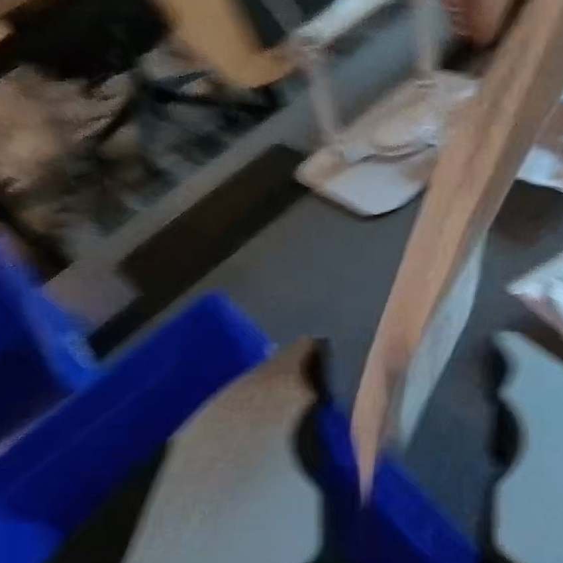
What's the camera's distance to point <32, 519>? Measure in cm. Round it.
roughly 40 cm
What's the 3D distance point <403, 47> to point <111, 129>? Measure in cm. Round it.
roughly 200 cm
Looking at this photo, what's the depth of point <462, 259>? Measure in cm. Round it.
roughly 12 cm
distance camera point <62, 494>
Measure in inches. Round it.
roughly 16 in
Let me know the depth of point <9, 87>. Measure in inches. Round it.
roughly 161 in
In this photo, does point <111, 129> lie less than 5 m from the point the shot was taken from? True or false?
true
